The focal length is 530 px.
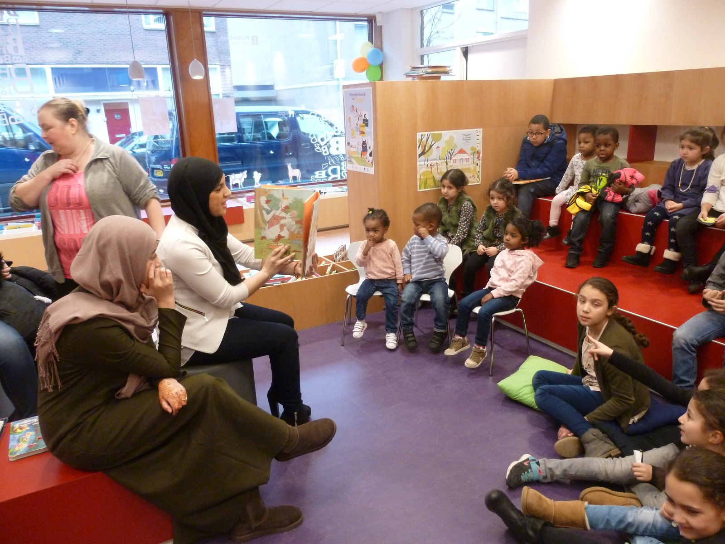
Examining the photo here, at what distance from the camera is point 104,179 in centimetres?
265

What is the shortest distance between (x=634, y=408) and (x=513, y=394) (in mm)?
720

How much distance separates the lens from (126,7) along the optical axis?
6168mm

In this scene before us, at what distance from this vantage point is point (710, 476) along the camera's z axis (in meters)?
1.63

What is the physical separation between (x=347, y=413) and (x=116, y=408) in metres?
1.44

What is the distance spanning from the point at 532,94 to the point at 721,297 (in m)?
2.79

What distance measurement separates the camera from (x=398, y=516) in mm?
2289

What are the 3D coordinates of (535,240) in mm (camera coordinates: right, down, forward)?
(1210, -220, 3738)

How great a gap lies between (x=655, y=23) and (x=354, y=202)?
3.10 m

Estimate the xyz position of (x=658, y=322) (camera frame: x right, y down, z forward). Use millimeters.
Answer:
(1740, 294, 3139)

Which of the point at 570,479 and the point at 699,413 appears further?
the point at 570,479

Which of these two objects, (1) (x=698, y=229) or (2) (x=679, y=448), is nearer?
(2) (x=679, y=448)

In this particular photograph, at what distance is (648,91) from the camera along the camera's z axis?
437cm

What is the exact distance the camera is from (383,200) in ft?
14.3

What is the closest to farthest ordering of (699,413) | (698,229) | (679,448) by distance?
(699,413), (679,448), (698,229)

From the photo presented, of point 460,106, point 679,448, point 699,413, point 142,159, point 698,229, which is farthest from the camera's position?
point 142,159

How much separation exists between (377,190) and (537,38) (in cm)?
302

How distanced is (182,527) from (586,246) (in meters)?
3.66

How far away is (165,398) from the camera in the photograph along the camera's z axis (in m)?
1.94

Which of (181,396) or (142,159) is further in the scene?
(142,159)

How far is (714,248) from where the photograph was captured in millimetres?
3551

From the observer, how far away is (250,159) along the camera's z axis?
758cm

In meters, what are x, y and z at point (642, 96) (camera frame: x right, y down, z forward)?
(2.32, -1.46, 4.43)
